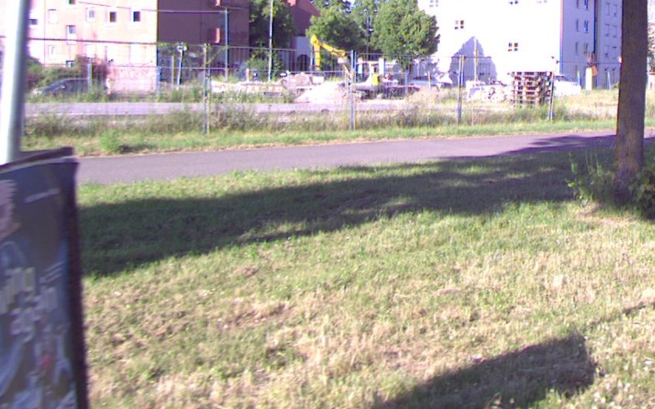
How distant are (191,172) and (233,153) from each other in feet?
8.59

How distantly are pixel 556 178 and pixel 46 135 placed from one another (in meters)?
9.52

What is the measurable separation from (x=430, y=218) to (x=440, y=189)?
1697mm

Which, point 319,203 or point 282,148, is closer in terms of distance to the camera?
point 319,203

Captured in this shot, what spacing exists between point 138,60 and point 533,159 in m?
54.0

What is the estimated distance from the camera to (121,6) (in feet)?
212

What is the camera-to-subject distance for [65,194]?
32.7 feet

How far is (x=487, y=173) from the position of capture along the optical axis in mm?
11975

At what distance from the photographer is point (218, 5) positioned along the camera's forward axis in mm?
66716

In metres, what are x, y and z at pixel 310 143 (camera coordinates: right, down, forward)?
(-0.30, -1.19, 16.93)

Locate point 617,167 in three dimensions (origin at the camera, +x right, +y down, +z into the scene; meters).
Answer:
(3.40, -0.39, 9.40)

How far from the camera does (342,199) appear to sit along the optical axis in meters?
9.95

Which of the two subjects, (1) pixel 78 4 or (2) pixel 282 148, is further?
(1) pixel 78 4

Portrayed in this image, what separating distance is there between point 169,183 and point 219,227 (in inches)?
106

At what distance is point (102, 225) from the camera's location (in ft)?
28.3

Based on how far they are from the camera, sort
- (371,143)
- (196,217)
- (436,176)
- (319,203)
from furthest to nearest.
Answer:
(371,143), (436,176), (319,203), (196,217)

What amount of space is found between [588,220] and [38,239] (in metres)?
5.18

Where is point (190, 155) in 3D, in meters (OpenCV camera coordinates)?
(-2.27, -0.83, 14.78)

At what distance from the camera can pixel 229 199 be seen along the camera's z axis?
9904 millimetres

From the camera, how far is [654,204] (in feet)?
29.0

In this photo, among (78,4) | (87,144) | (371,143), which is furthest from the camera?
(78,4)

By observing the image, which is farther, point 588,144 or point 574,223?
point 588,144

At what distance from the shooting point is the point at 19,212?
8.98 meters
